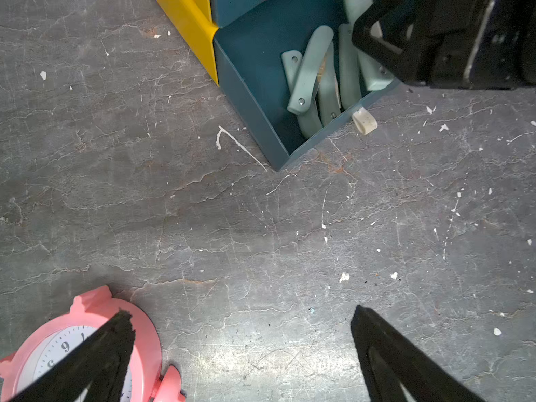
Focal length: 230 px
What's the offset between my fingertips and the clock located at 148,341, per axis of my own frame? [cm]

8.3 cm to the left, 10.5 cm down, 6.1 cm forward

